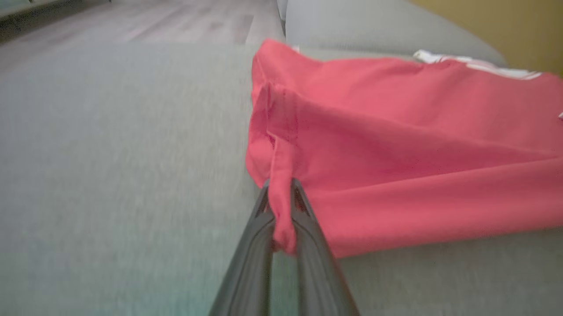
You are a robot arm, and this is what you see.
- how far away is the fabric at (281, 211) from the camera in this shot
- 83 mm
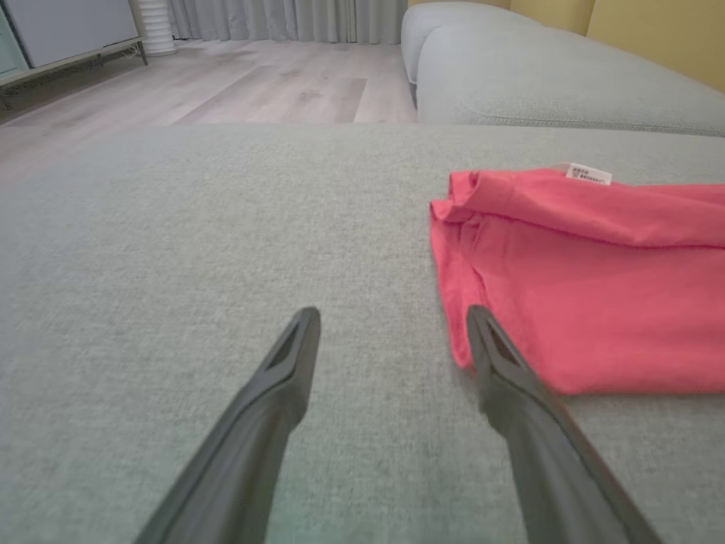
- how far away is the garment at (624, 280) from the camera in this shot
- 158 mm
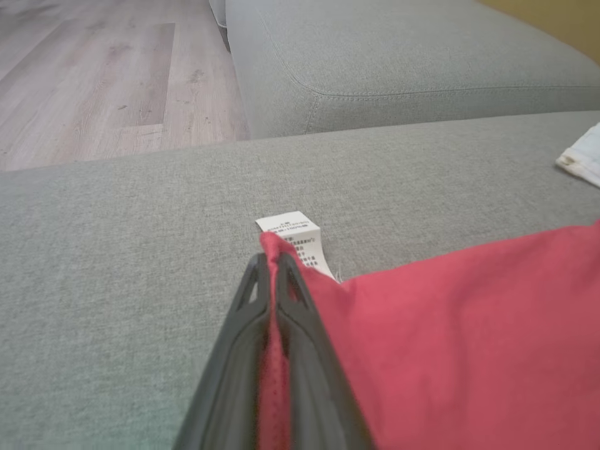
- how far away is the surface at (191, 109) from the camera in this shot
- 1043 mm
